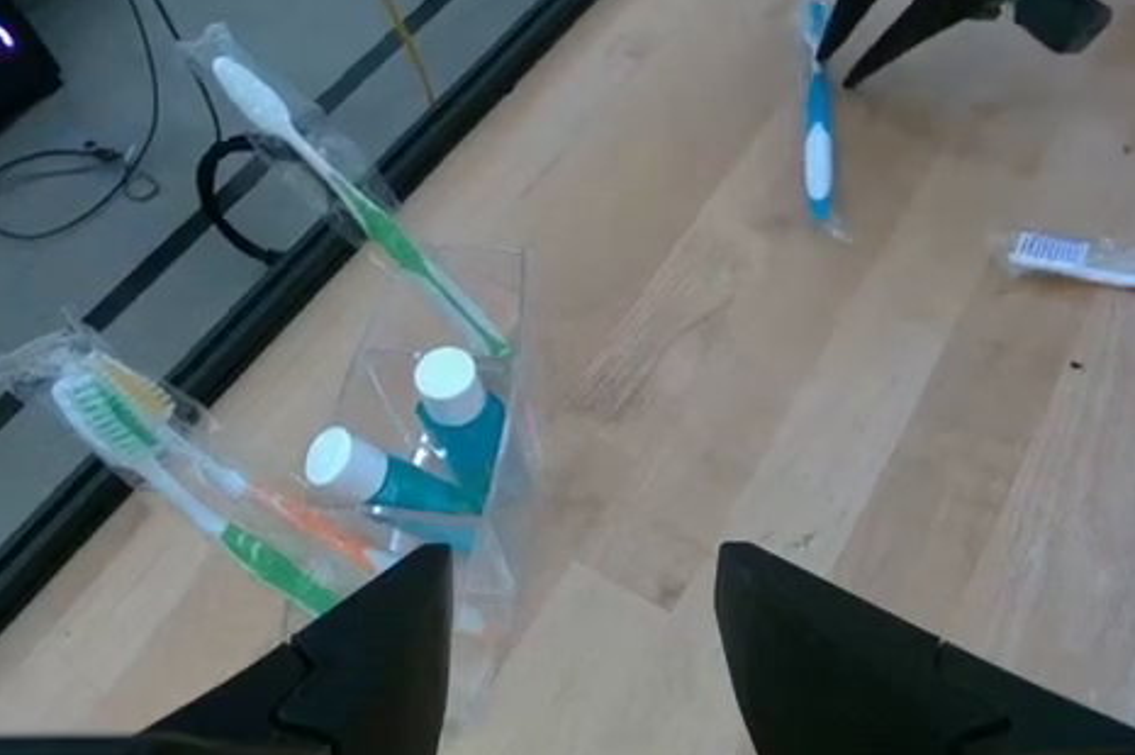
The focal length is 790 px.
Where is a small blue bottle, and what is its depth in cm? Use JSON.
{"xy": [461, 412], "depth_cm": 28.4}
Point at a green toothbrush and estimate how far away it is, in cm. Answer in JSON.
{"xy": [103, 420], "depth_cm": 19.2}
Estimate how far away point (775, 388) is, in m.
0.367
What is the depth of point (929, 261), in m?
0.389
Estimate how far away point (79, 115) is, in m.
2.032
